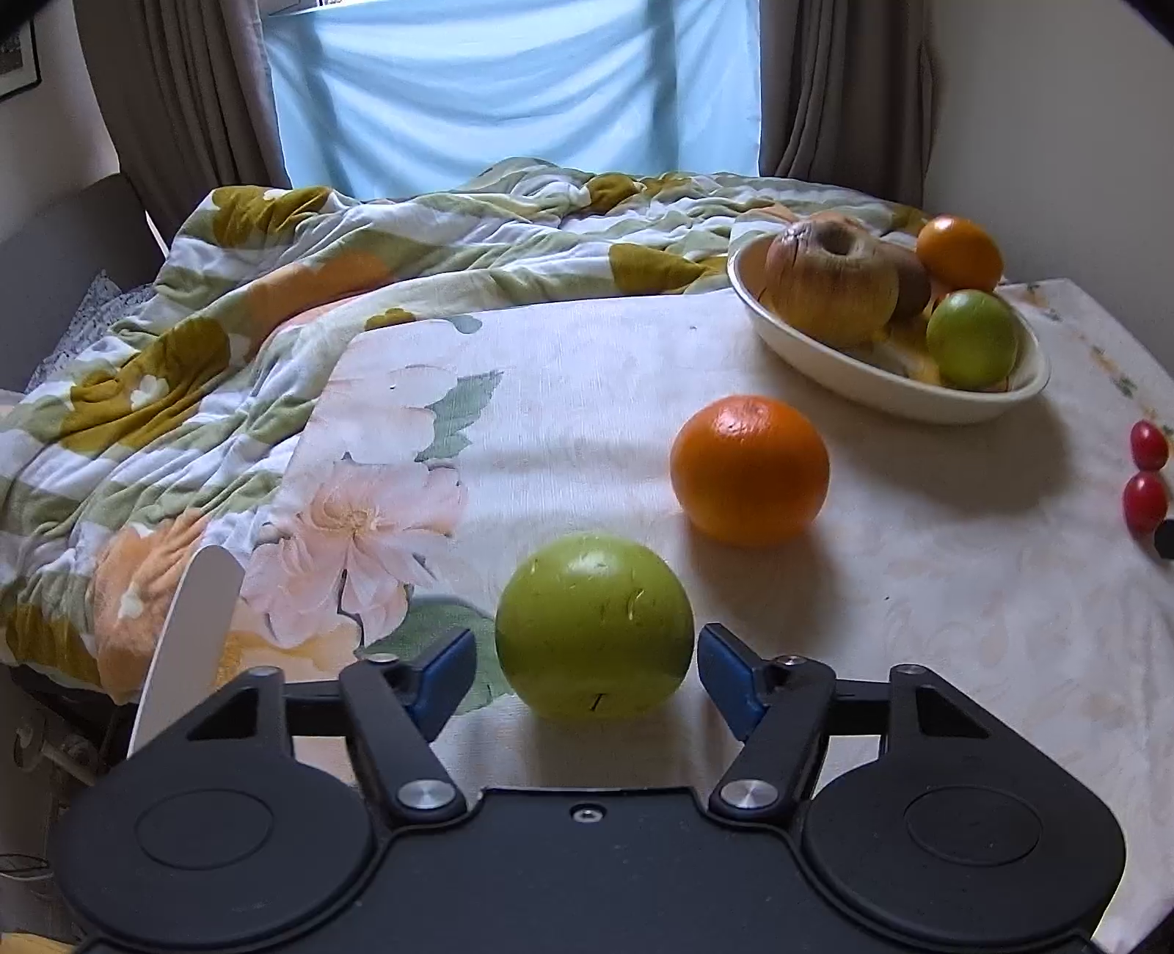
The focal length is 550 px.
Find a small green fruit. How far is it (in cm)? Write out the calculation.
Position in the image: (593, 617)
Endpoints: (496, 625), (693, 625)
Size in the image = 693 - 496 = 197 px
Physical size ≈ 4.9 cm
Distance = focal length × physical size / size in the image = 550 × 4.9 / 197 = 13.7 cm
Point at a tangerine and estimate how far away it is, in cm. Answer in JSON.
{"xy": [748, 461], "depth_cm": 16.6}
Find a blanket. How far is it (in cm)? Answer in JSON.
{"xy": [156, 448], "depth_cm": 56.4}
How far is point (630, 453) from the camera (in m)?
0.226
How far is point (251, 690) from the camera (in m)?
0.081
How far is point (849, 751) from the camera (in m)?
0.135
